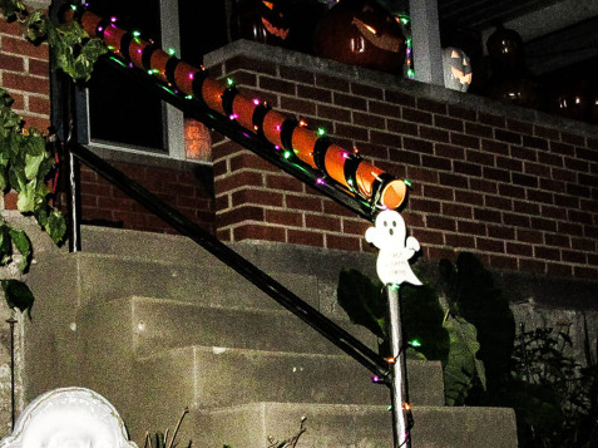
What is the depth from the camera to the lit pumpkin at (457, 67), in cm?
628.5
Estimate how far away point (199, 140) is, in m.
7.117
